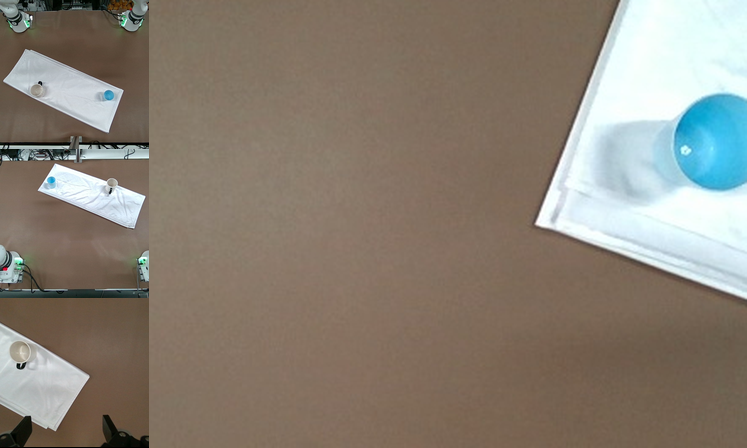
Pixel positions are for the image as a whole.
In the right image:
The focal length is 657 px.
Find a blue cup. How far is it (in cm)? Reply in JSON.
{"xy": [720, 141], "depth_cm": 54.1}
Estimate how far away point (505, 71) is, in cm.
58.5
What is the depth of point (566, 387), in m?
0.617
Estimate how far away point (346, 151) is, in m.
0.597
